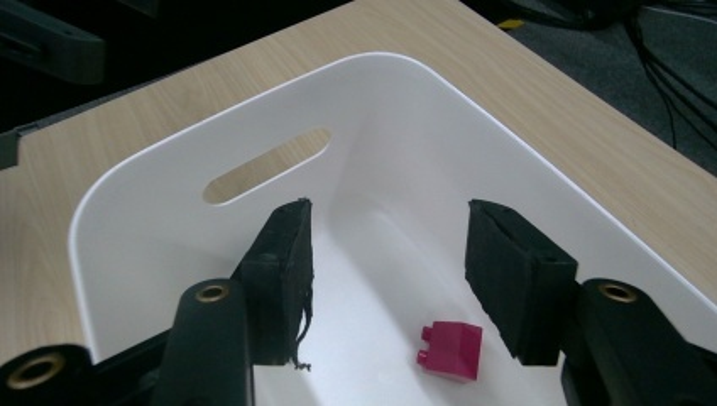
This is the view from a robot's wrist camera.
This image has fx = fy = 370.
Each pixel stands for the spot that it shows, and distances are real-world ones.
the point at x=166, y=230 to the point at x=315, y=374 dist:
13.5 centimeters.
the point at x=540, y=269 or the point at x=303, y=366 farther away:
The point at x=303, y=366.
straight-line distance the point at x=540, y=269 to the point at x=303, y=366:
20.8 centimeters.
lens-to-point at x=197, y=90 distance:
39.8 centimeters.
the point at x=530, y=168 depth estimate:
16.4 centimeters.
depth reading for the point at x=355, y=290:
27.6 centimeters.
